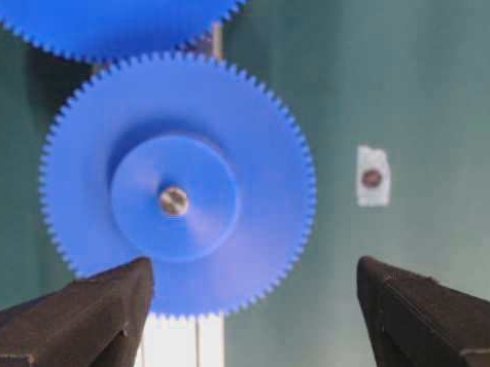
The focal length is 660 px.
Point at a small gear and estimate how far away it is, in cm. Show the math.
Location: (178, 163)
Endpoints: (54, 123), (306, 241)
Span in the image = √((306 − 54)² + (241 − 123)²) = 278 px
Physical span ≈ 12.7 cm
Distance from the camera = focal length × physical span / span in the image = 660 × 12.7 / 278 = 30.2 cm
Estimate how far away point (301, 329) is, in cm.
39.4
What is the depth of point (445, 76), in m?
0.36
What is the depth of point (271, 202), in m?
0.30
